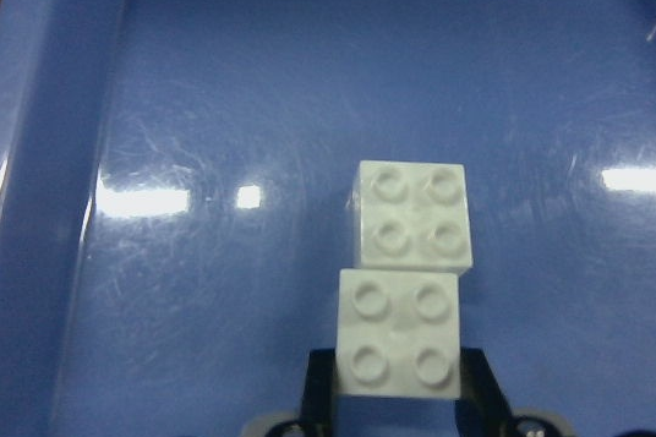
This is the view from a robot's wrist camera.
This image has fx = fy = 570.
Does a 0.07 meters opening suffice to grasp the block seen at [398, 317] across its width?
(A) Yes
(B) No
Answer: (A)
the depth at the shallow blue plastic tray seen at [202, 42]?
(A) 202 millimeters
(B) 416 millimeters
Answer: (A)
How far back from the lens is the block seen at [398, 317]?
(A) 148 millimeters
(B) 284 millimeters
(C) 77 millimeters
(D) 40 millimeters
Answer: (A)
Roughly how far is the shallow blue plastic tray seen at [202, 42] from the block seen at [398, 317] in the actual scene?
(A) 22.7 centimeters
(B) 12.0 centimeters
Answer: (B)
